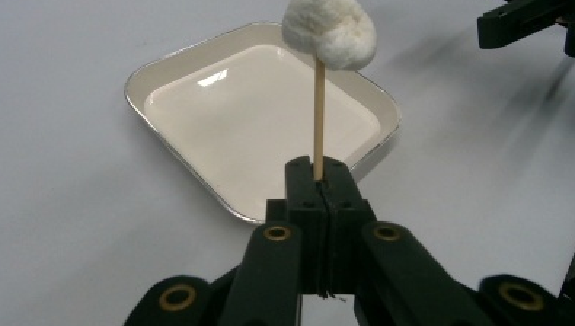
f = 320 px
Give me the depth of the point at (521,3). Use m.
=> 0.189 metres.
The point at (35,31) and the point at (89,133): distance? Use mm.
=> 124 millimetres.
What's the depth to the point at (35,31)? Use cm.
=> 24.7 centimetres.
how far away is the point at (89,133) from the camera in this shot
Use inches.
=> 7.8 inches.
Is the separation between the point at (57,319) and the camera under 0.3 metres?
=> Yes.
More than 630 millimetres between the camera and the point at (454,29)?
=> No.
